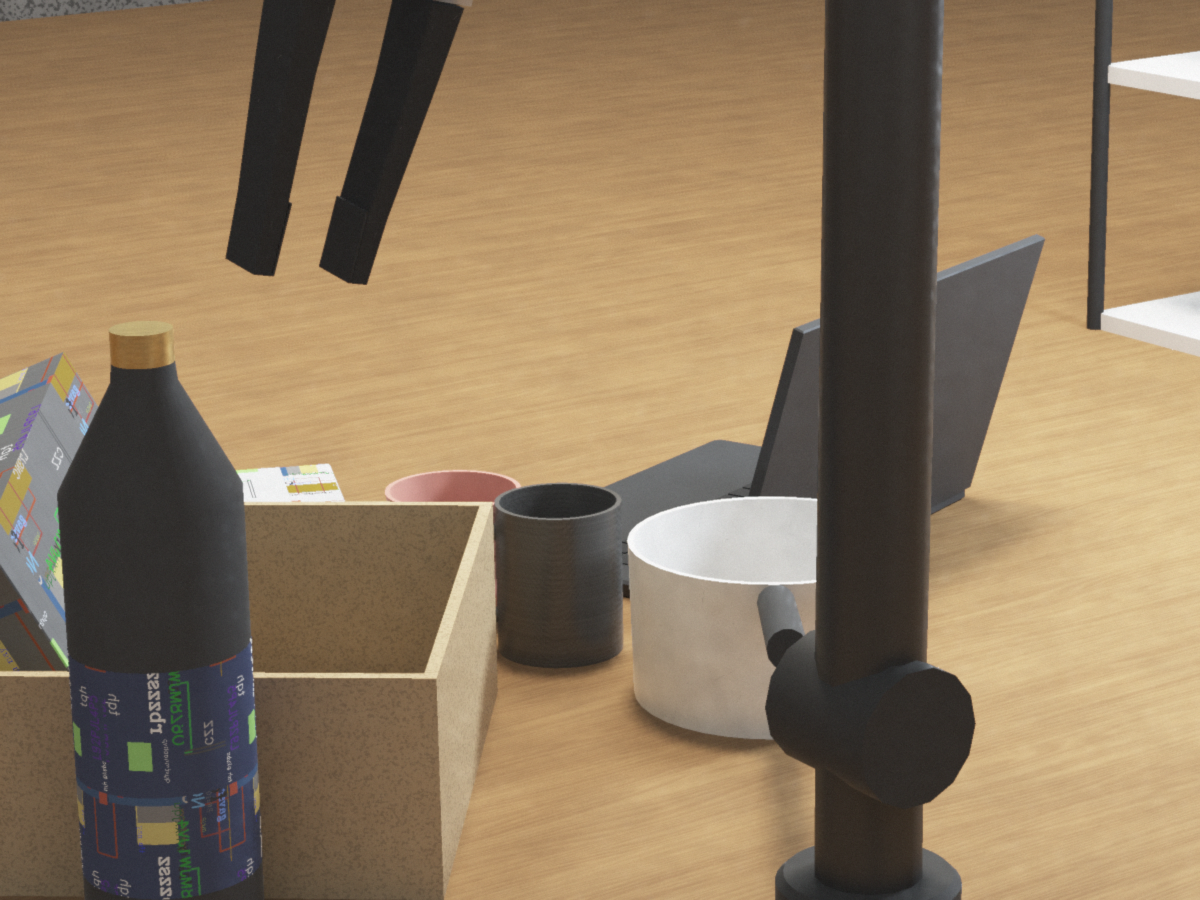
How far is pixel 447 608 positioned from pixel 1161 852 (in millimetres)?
396

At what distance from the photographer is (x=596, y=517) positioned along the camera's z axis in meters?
1.87

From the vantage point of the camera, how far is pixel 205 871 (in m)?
1.48

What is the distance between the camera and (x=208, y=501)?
1.43 meters

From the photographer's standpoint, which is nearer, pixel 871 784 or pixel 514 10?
pixel 871 784

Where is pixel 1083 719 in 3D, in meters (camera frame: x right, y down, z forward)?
(0.282, 0.157, 1.792)

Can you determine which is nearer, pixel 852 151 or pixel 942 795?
pixel 852 151

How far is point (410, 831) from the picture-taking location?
1554 mm

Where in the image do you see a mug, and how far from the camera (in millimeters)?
[559, 574], 1873 millimeters

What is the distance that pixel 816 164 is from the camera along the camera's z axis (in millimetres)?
3458

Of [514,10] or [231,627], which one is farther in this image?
[514,10]

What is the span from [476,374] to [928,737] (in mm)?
1176

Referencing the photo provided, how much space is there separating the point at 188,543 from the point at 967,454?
88.3 centimetres

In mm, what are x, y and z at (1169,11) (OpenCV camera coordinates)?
(848, -653, 4575)

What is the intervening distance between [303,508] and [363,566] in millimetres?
50

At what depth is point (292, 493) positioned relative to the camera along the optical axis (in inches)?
85.04

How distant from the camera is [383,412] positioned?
97.28 inches

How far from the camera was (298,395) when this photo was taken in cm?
252.6
